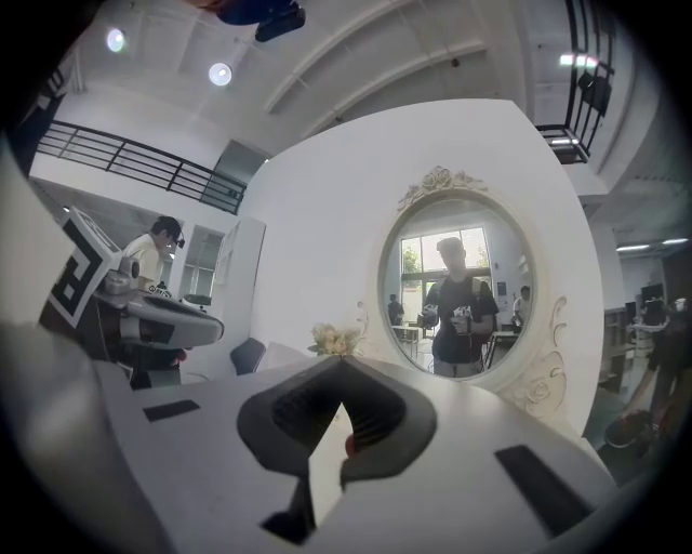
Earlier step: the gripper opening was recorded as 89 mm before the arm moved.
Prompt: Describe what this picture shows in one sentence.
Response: A fisheye view shows a white room with an ornate oval mirror reflecting a standing person, a gripper-like device in the foreground, and other people working around the room.

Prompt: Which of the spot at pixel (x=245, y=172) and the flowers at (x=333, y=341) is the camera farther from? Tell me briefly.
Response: The spot at pixel (x=245, y=172) is more distant.

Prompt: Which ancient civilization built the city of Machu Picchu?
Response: Machu Picchu was built by the Inca civilization.

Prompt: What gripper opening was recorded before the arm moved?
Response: The recorded gripper opening was 89 mm.

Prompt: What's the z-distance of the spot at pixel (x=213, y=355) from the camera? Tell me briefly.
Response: Approximately 102.6cm.

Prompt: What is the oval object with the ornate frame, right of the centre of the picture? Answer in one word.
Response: Mirror

